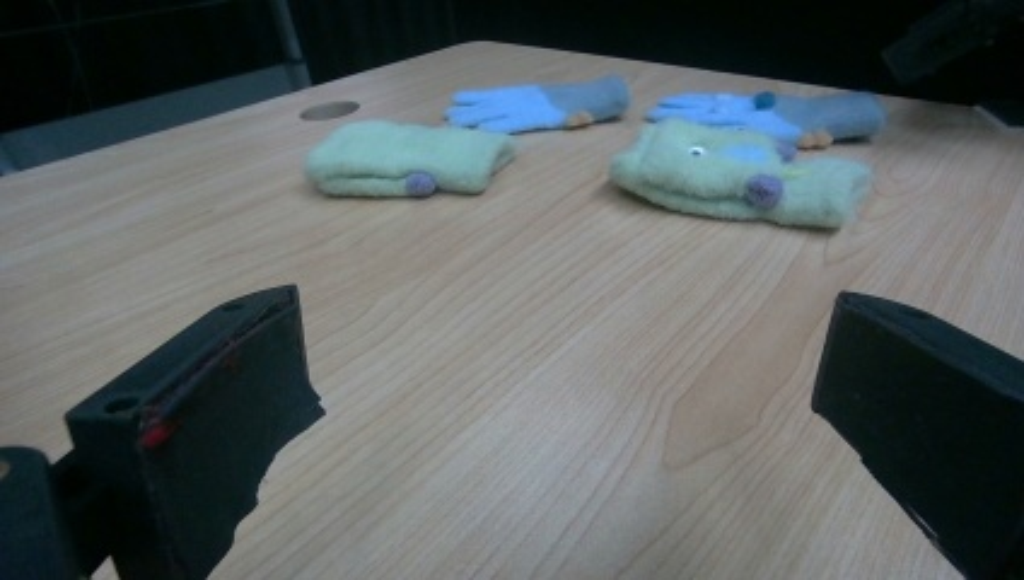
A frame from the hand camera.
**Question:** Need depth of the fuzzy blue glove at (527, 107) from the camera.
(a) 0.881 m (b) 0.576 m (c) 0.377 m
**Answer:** (c)

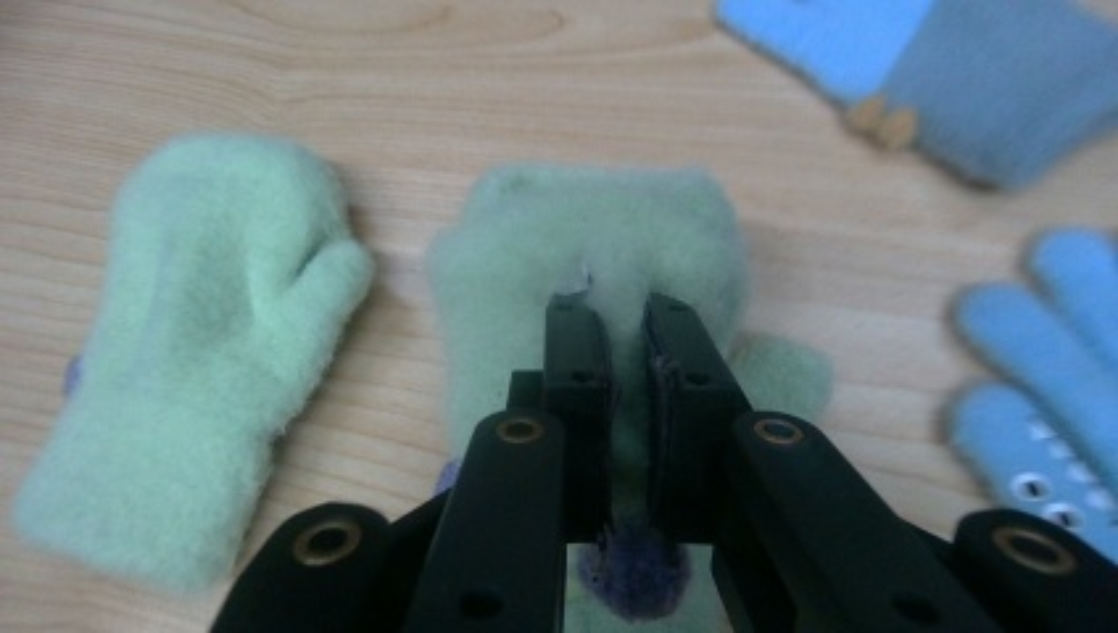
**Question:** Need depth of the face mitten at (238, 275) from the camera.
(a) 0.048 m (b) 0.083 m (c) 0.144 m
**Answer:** (c)

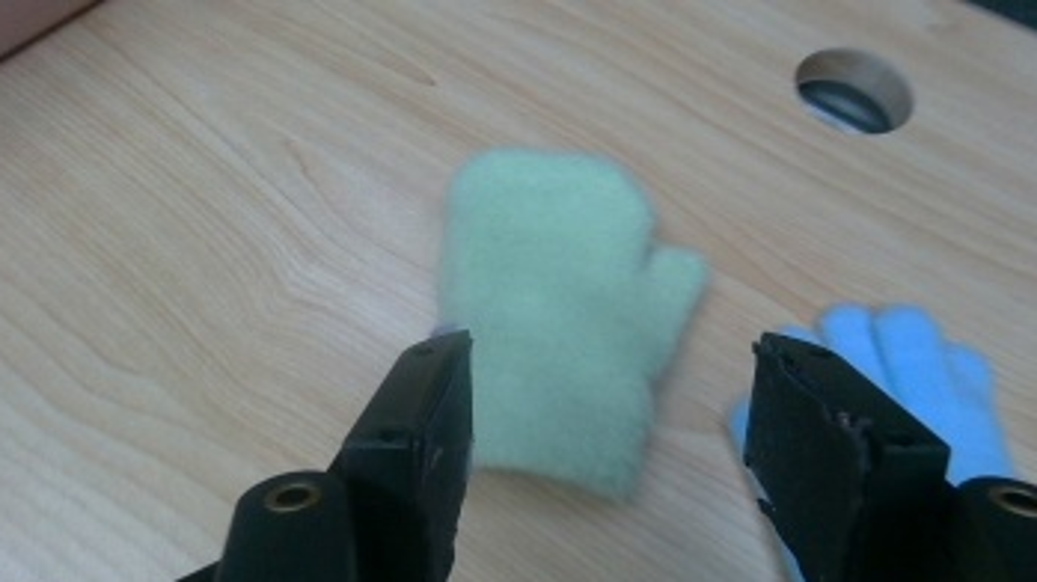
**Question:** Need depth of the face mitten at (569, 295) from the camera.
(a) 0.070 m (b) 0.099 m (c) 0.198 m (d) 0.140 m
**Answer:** (c)

